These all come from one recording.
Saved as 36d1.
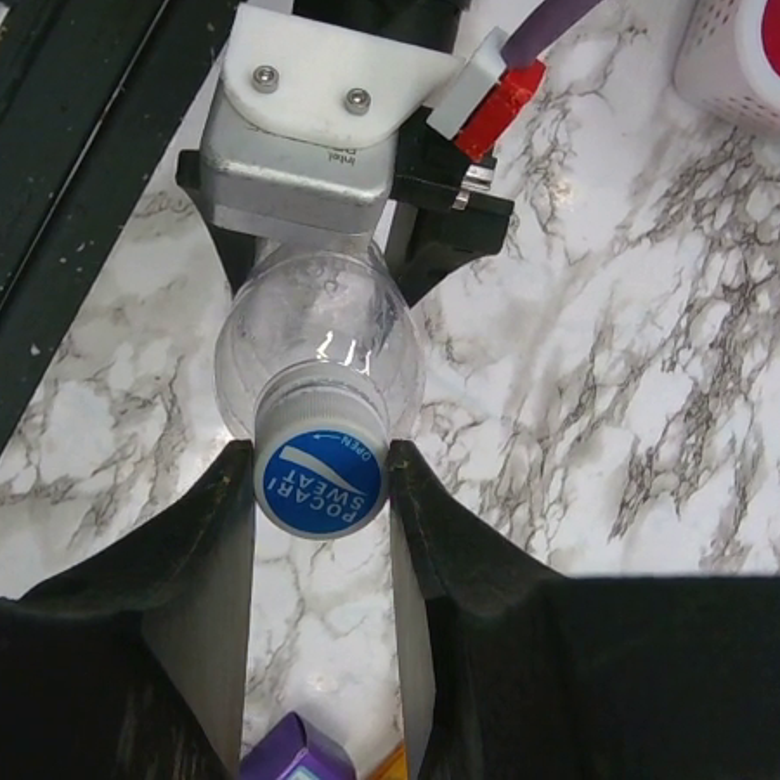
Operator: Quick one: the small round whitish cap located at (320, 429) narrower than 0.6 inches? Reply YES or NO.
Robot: NO
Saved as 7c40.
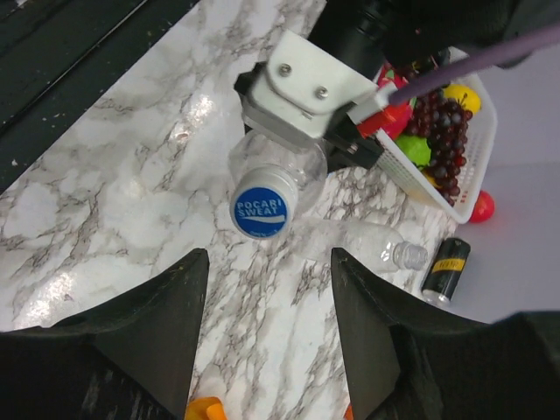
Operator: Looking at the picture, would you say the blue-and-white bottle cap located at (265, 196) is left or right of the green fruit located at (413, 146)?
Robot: left
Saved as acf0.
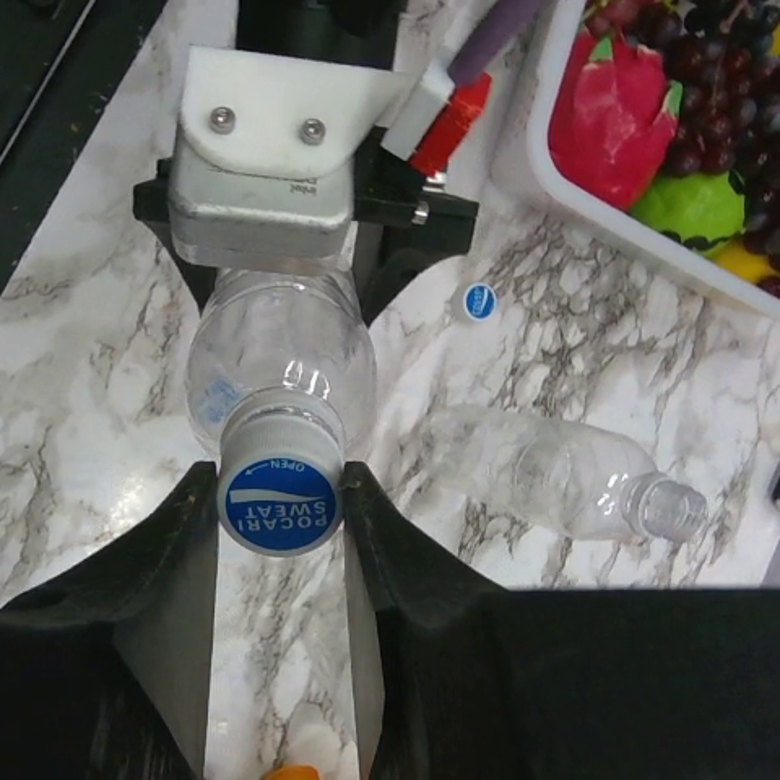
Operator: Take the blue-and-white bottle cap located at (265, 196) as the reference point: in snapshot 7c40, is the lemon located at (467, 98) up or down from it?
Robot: up
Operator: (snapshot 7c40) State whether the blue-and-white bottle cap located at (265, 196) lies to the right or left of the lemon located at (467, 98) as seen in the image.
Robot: left
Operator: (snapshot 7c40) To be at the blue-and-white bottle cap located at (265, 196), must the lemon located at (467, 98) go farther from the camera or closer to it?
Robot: closer
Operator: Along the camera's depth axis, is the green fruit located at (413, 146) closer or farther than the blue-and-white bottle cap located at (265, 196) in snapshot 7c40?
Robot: farther
